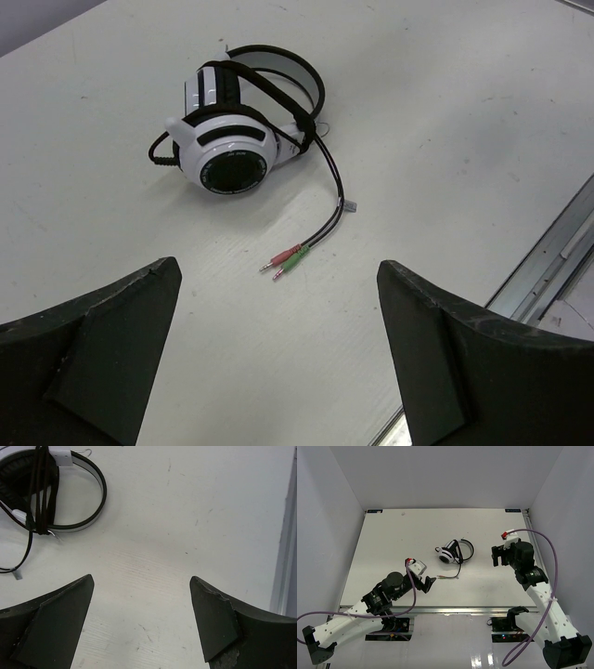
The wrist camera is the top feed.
Q1. find the forward offset of the metal rail at (x=547, y=260) from the fingertips along the approach axis
Options: 11.8 cm | 5.7 cm | 24.6 cm
A1. 11.8 cm

Q2. fingertips—the green plug at (x=288, y=263) distance?
Options: 32.1 cm | 14.2 cm | 21.4 cm | 9.4 cm
A2. 21.4 cm

Q3. hmm, the metal rail at (x=547, y=260)... left of my hand or right?
Options: left | right
A3. right

